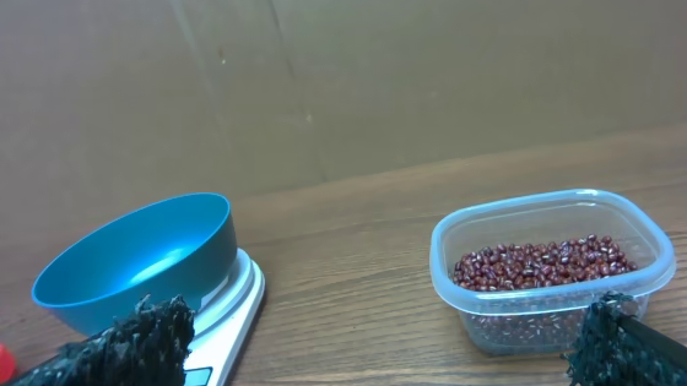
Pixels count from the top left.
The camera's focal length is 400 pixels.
### how far till the fingertips are even with the blue bowl at (160, 253)
I need it in inches. Use a full sentence.
The approach-axis offset between the TCP and the blue bowl at (160, 253) is 11.2 inches.

### In this image, how far are the gripper's fingertips from the scale at (230, 304) in inches? Use a full sentence.
Measured from the fingertips, the scale at (230, 304) is 12.4 inches away.

### side-to-side offset of the blue bowl at (160, 253) from fingertips
I need it in inches. Use a full sentence.
The left/right gap between the gripper fingers and the blue bowl at (160, 253) measures 9.9 inches to the left.

